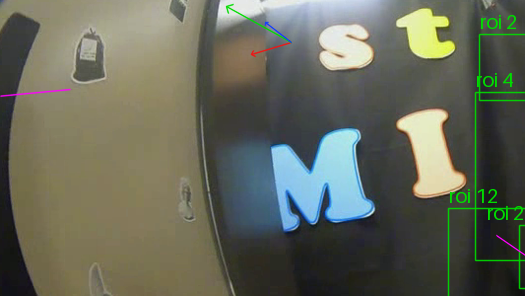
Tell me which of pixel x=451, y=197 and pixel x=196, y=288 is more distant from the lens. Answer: pixel x=451, y=197
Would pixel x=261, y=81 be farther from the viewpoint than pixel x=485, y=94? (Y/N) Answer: N
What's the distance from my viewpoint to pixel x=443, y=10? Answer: about 0.961 m
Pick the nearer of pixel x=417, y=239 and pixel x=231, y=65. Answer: pixel x=231, y=65
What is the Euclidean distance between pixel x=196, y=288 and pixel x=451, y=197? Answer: about 0.706 m
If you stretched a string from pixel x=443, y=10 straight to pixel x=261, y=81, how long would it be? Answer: about 0.828 m
